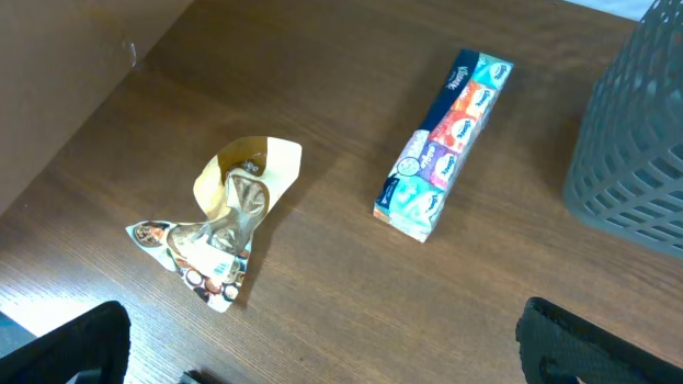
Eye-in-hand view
Estimate the camera's range to the crumpled wrapper located at (226, 234).
A) 416 mm
B) 56 mm
C) 214 mm
D) 110 mm
A) 416 mm
Find the depth of point (174, 109).
A) 935 mm
B) 309 mm
C) 537 mm
D) 178 mm
C) 537 mm
What is the distance between the camera and point (209, 332)?
A) 413 mm
B) 204 mm
A) 413 mm
